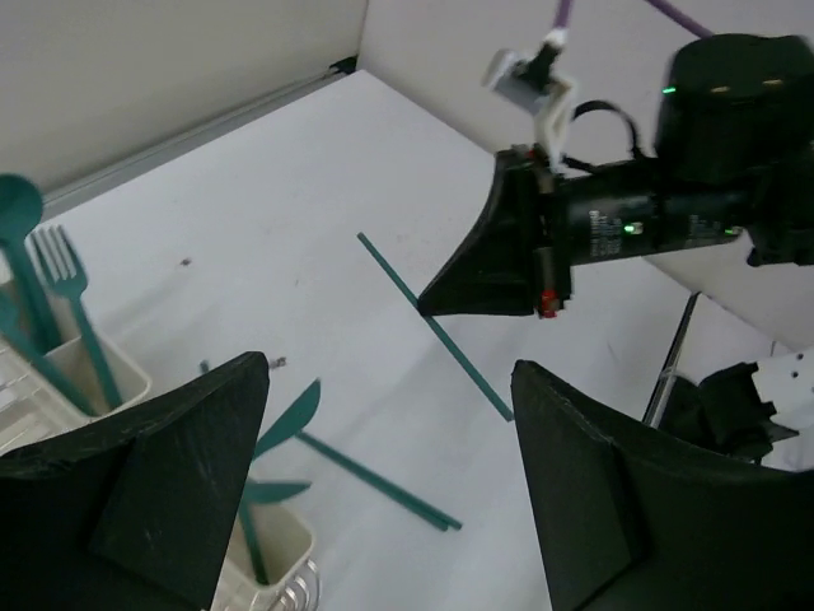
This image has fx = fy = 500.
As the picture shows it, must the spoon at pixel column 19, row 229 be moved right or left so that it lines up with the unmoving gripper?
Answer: Right.
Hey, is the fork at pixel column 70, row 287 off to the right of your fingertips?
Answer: No.
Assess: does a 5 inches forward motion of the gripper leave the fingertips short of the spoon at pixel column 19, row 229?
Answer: Yes.
